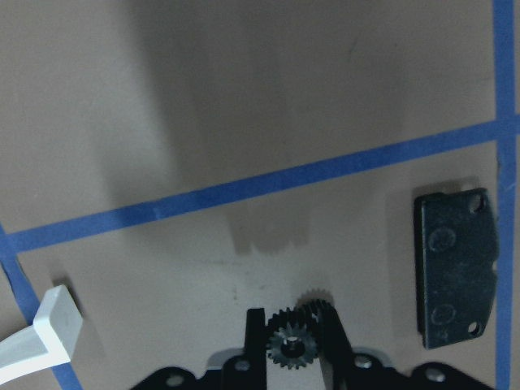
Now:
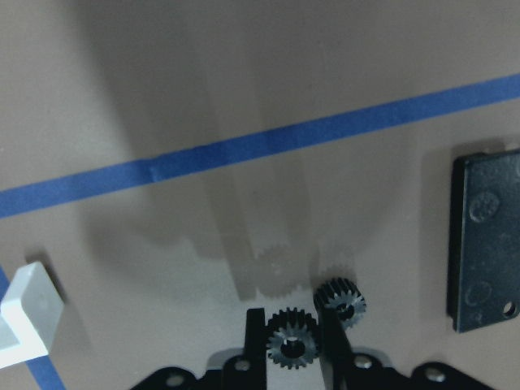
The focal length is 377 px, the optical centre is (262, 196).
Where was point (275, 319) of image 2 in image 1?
on the gripper
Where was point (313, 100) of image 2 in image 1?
[288, 152]
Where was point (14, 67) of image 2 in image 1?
[46, 133]
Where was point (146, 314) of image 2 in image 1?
[151, 328]
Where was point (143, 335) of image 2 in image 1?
[148, 346]
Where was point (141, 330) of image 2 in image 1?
[147, 342]
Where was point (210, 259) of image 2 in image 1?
[204, 283]
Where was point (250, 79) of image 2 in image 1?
[235, 137]
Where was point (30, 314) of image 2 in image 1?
[56, 329]
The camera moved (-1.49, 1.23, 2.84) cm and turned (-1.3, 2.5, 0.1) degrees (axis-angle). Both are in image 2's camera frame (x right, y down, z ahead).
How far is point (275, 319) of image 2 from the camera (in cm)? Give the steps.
Same point in image 1: it moves with the camera, so can't triangulate
Depth: about 14.6 cm
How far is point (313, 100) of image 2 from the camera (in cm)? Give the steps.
Same point in image 1: (288, 152)
Lens distortion: small
Corrected for the turn = (288, 152) rotated by (1.3, -2.5, -0.1) degrees = (271, 143)
Parallax in y = 143 - 100 = 43 px
Pixels from centre = 143 - 196 = -53 px
Depth = (focal length * move down - pixels from centre * move ahead) / parallax = (377 * 1.23 - (-53) * 2.84) / 43 = (463.71 - (-150.52)) / 43 = 614.23 / 43 = 14.3 cm
